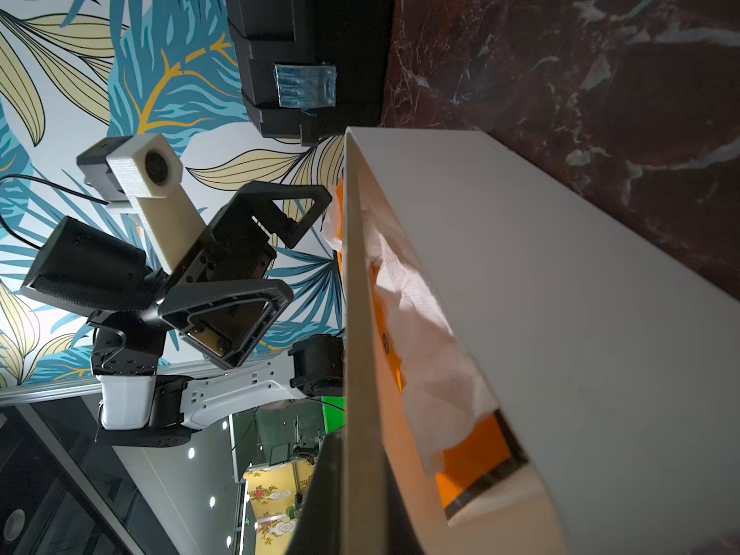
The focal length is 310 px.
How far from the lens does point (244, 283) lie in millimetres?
185

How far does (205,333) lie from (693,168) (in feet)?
0.801

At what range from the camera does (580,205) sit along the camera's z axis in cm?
14.6

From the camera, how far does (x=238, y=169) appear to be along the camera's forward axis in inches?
24.42

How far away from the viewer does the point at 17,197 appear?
21.27 inches

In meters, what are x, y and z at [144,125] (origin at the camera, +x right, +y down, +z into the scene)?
(-0.409, -0.257, 0.542)

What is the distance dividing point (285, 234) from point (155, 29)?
48.0cm

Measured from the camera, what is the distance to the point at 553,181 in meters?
0.161

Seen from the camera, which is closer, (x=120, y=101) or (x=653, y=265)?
(x=653, y=265)

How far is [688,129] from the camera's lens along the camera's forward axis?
0.110 meters

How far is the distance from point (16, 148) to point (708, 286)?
0.854 metres

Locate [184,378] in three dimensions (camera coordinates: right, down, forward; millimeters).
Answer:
(-306, 154, 501)

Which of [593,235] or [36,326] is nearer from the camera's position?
[593,235]

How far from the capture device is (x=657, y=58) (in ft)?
0.378

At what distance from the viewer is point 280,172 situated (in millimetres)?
644

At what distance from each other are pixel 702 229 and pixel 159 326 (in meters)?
0.371

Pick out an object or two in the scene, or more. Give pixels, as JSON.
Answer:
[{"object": "raised lid", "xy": [587, 324]}]

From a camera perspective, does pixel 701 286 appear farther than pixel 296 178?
No
